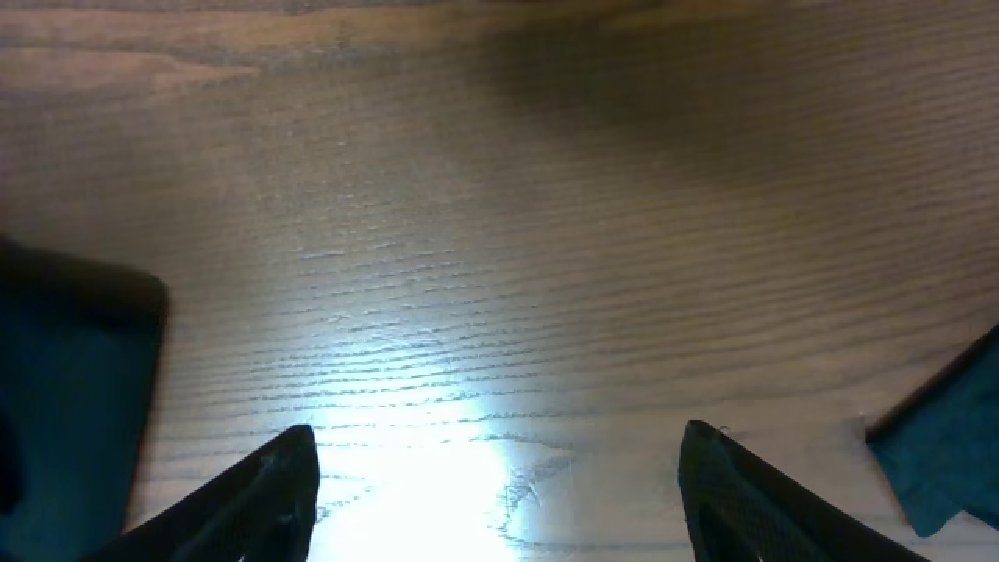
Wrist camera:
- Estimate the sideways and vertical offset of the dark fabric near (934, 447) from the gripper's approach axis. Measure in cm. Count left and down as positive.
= -19.9, 9.3
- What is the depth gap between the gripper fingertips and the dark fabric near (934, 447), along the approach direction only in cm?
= 10.5
